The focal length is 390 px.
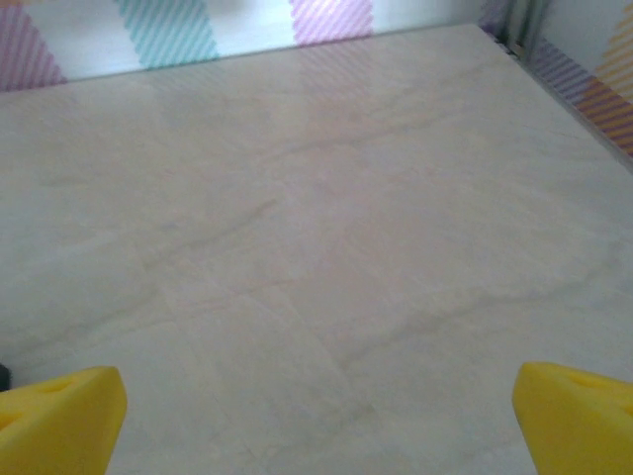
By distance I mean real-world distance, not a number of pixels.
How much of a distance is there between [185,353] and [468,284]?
0.156 m

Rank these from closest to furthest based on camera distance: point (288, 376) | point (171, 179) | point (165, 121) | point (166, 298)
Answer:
1. point (288, 376)
2. point (166, 298)
3. point (171, 179)
4. point (165, 121)

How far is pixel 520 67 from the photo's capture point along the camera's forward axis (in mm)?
362

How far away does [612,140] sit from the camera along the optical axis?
356 mm

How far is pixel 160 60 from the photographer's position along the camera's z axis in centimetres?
43.6

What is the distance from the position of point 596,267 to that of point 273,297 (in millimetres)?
180

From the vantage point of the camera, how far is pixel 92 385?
0.269 feet

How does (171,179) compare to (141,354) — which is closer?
(141,354)

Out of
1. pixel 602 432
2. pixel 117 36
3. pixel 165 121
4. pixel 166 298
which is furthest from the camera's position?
pixel 117 36

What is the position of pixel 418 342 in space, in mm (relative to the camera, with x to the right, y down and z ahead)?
(53, 52, 193)

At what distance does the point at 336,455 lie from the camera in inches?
6.45

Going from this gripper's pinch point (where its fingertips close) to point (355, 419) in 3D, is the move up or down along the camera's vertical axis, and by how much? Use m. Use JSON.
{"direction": "down", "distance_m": 0.045}

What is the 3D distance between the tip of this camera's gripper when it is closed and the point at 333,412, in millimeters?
94

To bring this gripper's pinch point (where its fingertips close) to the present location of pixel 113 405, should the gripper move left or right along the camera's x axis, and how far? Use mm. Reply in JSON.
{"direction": "left", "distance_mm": 48}

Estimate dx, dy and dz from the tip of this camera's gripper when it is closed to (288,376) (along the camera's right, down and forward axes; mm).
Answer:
(-13, 32, 96)

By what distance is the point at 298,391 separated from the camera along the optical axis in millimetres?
183

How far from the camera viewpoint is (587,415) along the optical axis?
0.070 metres

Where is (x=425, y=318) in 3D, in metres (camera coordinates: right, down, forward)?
(0.059, 0.041, 0.202)

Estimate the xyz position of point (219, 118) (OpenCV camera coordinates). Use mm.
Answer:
(-84, -110, 353)

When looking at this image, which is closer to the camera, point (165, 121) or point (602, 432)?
point (602, 432)

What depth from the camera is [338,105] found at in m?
0.347

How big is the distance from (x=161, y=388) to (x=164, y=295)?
5.6cm

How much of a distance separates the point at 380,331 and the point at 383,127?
18.5 cm

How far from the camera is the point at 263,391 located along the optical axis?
0.185 metres

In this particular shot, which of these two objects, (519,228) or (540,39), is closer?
(519,228)

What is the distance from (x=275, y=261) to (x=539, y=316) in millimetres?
146

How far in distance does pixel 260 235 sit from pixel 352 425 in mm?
128
